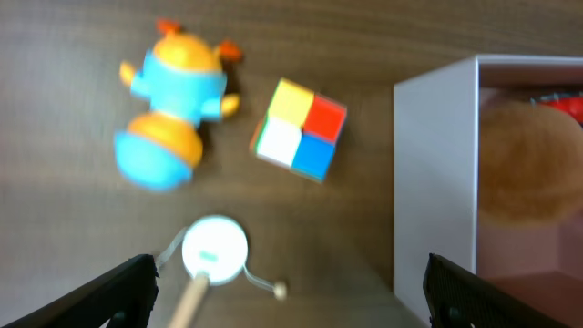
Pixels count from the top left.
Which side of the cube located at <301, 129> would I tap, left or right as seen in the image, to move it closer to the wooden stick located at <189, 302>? Right
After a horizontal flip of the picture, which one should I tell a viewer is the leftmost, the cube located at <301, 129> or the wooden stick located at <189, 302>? The cube
